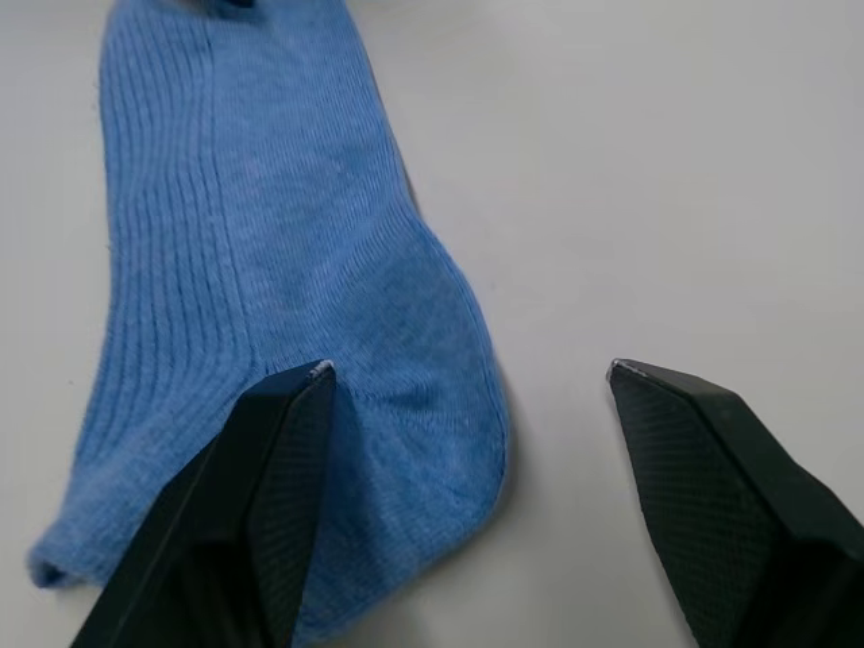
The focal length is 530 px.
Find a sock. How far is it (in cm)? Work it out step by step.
Location: (274, 249)
Opposite edges: (112, 292), (490, 347)
Span in pixels = sqrt((490 - 112)^2 + (347 - 292)^2) = 382 px
Actual span: about 8.1 cm
Distance = focal length * actual span / span in pixels = 530 * 8.1 / 382 = 11.2 cm
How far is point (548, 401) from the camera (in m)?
0.103
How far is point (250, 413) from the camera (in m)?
0.072
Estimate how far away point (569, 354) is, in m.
0.109
